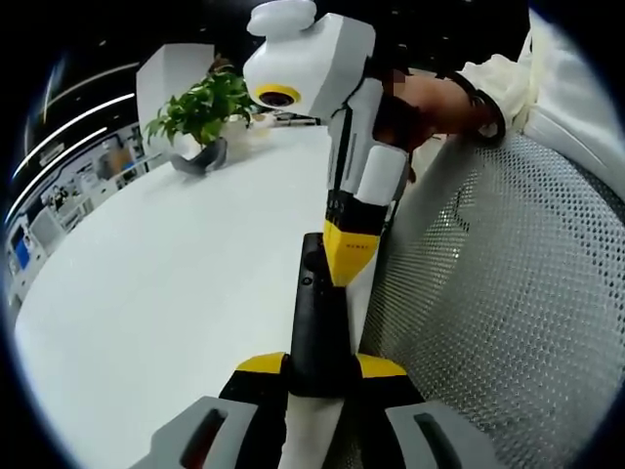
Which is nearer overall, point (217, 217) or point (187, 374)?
point (187, 374)

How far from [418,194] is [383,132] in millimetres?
109

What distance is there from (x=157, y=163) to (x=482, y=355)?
330.3 centimetres

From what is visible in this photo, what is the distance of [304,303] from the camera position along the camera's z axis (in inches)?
5.66

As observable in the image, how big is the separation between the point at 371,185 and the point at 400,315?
99mm

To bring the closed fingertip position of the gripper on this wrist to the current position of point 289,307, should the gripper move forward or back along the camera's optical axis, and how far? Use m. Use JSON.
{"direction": "forward", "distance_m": 0.037}

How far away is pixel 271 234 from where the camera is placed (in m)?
0.24

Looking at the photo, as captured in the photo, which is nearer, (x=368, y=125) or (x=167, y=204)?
(x=368, y=125)

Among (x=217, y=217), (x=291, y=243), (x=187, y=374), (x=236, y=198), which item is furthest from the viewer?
(x=236, y=198)

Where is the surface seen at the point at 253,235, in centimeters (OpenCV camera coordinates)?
(-8.4, -1.6, 23.9)

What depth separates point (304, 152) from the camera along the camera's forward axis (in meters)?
0.56

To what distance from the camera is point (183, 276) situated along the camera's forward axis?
186 millimetres

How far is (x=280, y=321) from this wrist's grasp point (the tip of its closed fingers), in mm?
41

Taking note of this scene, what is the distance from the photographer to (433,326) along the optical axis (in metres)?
0.11

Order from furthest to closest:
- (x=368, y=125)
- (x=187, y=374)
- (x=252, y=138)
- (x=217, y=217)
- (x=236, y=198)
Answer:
(x=252, y=138)
(x=236, y=198)
(x=217, y=217)
(x=187, y=374)
(x=368, y=125)

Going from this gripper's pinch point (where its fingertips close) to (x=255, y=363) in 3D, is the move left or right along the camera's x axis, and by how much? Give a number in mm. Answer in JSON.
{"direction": "left", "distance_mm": 30}

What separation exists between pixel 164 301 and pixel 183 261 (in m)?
0.06

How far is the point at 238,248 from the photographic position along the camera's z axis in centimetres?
22.1

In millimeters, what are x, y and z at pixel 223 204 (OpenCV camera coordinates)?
(-167, -74, 312)

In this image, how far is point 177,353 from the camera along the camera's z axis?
0.12 metres

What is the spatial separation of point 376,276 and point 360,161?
12.5 centimetres

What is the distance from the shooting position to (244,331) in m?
0.14

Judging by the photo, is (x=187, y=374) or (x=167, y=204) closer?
(x=187, y=374)

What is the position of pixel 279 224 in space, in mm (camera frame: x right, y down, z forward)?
(-55, -31, 257)

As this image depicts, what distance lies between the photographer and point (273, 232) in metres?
0.24

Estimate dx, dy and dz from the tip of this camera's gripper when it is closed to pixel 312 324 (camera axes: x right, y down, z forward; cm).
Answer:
(-0.5, -0.2, 0.2)

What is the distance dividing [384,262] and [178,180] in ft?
1.96
